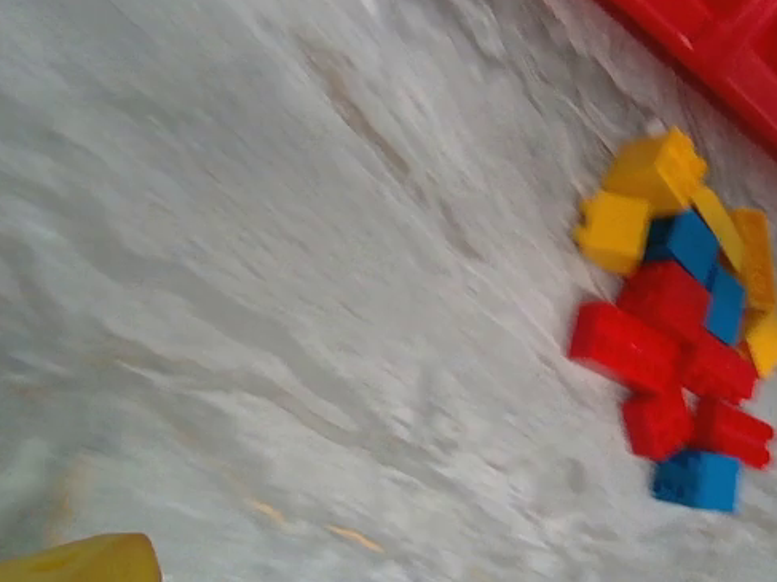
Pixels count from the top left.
Q1. Gripper's leading side when heading for the yellow brick at pixel (x=659, y=169), camera view: left or right?
A1. right

Q2. If a horizontal line sweeps down the photo from its top edge, which would it touch first, the yellow brick at pixel (x=659, y=169) or the orange-yellow brick at pixel (x=758, y=275)?
A2. the yellow brick

Q3. If the photo were rotated 90 degrees clockwise, which would be further right: the orange-yellow brick at pixel (x=758, y=275) or the yellow brick at pixel (x=659, y=169)?
A3. the yellow brick

Q4. If a vertical line through the gripper splits the frame and I delete the piece lacking the orange-yellow brick at pixel (x=758, y=275), is it the left or right piece that gets deleted?
A4. left

